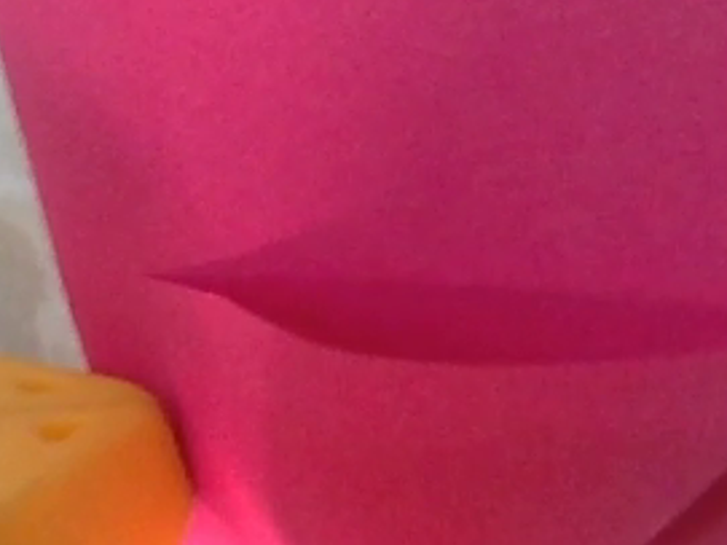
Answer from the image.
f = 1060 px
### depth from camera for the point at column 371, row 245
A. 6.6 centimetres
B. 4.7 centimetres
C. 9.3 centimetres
C

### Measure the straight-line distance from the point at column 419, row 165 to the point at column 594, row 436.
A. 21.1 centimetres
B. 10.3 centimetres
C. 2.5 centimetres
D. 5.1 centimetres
C

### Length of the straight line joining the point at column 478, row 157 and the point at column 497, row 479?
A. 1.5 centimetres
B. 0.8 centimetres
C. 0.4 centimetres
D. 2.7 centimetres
D

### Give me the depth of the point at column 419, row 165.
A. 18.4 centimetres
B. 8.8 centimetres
B

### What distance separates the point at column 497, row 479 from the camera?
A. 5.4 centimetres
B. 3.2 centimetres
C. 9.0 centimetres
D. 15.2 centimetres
C

